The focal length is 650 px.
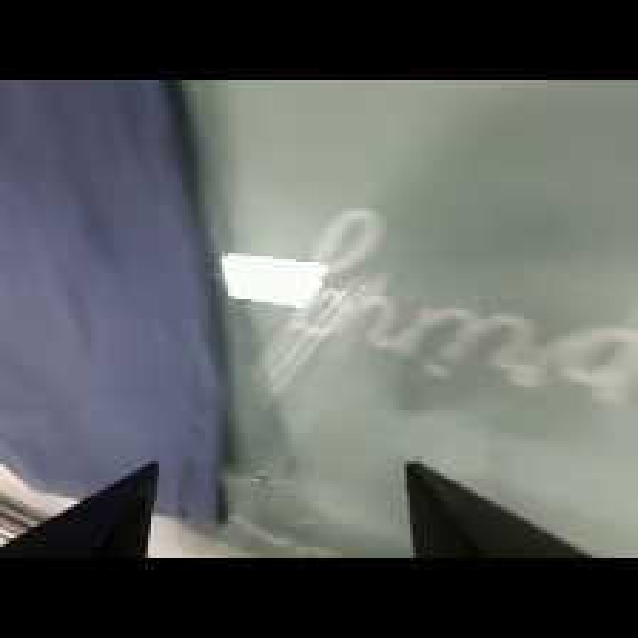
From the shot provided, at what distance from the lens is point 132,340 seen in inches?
9.62

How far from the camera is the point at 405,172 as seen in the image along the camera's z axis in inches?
5.73

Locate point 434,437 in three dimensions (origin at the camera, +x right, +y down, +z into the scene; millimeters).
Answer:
(47, 25, 194)

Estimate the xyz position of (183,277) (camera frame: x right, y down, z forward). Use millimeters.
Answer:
(-30, -24, 206)

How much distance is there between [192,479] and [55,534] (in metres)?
0.154

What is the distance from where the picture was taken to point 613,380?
0.151m

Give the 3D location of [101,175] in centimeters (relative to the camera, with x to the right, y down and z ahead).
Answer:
(-5.3, -5.4, 19.5)

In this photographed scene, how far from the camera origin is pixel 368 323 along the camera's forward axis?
17.9cm

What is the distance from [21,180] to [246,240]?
0.087 m

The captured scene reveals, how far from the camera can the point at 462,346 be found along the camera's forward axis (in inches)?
6.59

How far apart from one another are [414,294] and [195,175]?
6.7 cm

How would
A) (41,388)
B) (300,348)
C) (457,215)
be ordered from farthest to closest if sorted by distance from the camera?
(41,388), (300,348), (457,215)

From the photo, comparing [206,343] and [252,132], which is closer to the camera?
[252,132]

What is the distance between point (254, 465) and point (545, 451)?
0.383ft

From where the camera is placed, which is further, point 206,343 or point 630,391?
point 206,343

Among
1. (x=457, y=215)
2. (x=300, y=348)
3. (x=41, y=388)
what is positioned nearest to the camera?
(x=457, y=215)

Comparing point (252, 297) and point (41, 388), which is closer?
point (252, 297)

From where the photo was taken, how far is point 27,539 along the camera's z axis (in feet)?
0.454

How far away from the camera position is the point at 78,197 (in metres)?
0.207

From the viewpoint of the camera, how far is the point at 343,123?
5.74 inches

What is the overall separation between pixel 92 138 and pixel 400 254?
9.5 cm

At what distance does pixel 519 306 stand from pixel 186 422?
15.0cm

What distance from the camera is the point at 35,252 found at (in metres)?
0.239
